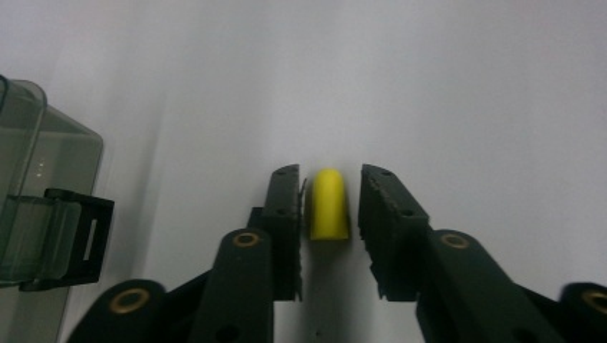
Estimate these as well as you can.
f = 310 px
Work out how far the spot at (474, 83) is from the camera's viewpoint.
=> 12.7cm
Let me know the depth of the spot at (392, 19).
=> 13.4cm
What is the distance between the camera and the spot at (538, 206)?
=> 11.5cm
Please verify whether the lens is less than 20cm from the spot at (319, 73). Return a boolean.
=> True
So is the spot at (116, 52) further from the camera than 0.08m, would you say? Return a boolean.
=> True
